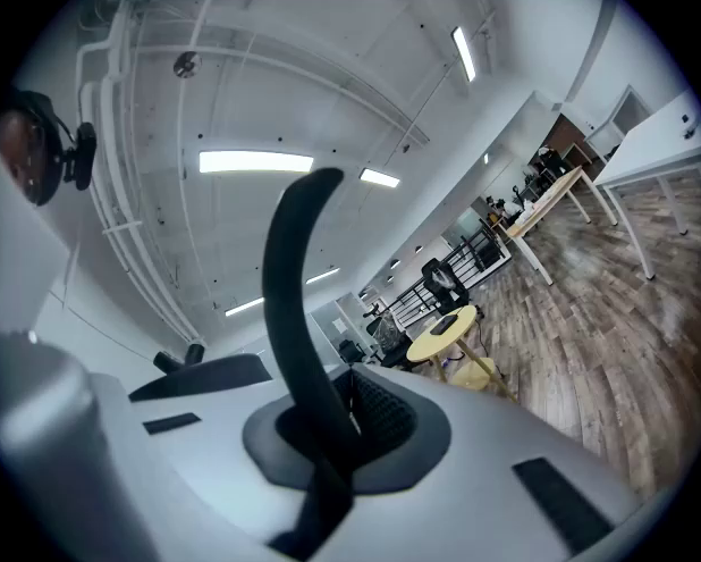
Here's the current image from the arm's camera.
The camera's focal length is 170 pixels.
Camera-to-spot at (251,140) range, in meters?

Roughly 1.72 m.

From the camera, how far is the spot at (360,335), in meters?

Roughly 5.54 m.

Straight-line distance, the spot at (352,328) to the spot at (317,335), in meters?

Roughly 1.29 m.

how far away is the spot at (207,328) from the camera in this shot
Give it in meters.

Roughly 3.76 m.

